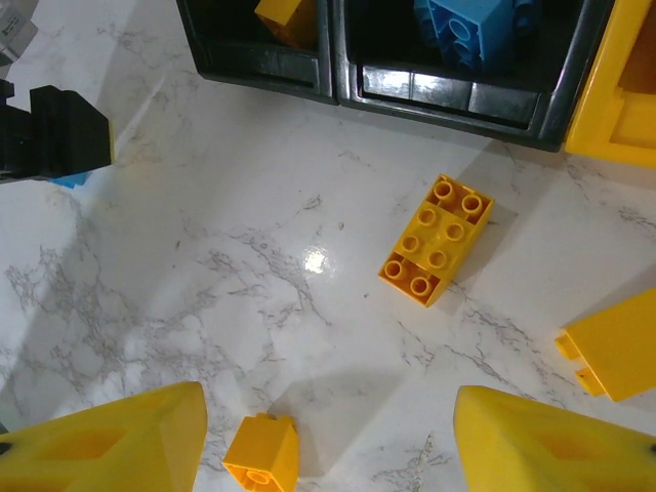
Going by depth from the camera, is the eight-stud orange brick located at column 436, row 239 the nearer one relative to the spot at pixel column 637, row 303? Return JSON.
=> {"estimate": false}
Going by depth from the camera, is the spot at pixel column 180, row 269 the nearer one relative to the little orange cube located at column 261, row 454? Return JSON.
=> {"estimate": false}
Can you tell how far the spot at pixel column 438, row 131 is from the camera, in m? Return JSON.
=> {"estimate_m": 0.237}
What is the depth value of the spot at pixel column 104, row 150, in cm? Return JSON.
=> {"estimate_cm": 30.7}
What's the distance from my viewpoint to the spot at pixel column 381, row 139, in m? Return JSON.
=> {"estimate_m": 0.251}
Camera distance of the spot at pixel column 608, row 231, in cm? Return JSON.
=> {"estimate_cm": 19.1}
